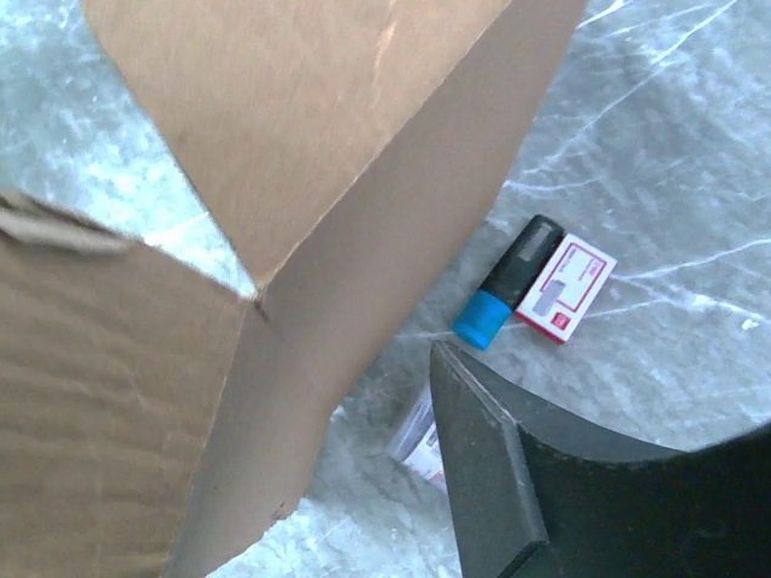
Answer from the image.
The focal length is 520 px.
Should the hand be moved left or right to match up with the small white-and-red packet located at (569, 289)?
Right.
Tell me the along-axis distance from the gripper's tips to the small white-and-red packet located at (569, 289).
14.1 cm.
